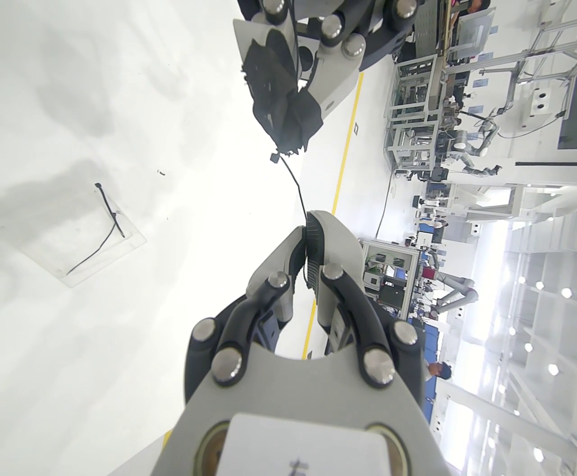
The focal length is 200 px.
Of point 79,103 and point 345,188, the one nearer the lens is point 79,103.
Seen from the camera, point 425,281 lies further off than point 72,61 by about 2.95 m.
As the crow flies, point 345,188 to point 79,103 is 2.50 m.
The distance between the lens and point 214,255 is 0.44 m.
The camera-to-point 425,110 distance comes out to 3.30 m.
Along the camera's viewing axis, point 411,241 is 5.89 m out.
